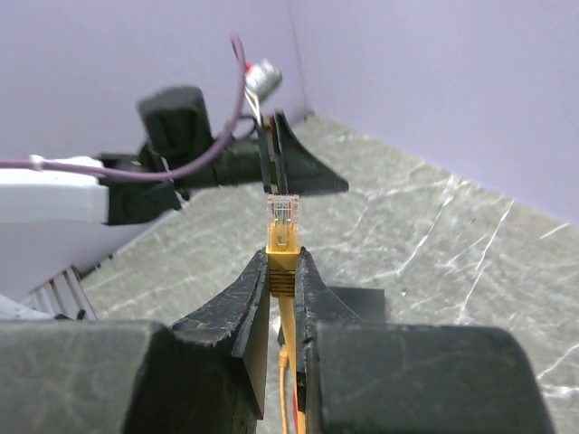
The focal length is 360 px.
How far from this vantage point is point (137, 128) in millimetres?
729

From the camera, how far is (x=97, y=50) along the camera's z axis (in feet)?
2.03

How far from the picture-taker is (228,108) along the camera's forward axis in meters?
0.85

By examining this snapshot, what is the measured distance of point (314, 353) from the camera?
0.03 metres

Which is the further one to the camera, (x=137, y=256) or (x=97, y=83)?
(x=137, y=256)

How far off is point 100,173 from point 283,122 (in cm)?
20.3

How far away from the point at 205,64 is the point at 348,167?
38.3cm

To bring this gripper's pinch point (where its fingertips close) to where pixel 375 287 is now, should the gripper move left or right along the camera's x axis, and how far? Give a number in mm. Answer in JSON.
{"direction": "right", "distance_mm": 139}

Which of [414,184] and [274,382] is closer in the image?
[274,382]

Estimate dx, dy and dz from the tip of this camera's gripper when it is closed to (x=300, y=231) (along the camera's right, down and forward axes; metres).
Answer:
(0.014, 0.015, 0.562)

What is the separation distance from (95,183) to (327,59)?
0.64 metres

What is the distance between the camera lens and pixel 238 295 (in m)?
0.10

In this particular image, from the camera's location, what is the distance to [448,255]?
0.61 metres

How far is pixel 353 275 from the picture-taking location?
0.62 metres

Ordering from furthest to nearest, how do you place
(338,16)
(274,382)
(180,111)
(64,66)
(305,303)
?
(338,16) → (64,66) → (180,111) → (305,303) → (274,382)

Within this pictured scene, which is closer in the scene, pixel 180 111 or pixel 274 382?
pixel 274 382

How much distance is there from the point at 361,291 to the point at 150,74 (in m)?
0.57

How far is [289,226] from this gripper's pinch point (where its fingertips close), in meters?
0.02

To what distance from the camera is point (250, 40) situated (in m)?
0.80

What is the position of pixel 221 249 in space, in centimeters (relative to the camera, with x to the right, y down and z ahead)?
(-15.2, 6.9, 72.3)

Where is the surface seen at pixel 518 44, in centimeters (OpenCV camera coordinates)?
(31.8, -24.3, 50.4)

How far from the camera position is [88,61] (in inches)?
24.32

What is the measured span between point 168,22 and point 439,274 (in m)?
0.68

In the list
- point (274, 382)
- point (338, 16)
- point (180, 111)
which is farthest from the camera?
point (338, 16)

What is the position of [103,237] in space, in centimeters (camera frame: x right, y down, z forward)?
(-43.0, 5.0, 78.9)

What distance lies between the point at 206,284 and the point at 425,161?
20.64 inches

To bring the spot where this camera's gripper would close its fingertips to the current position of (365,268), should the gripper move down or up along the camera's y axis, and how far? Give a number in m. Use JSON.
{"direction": "down", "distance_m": 0.076}
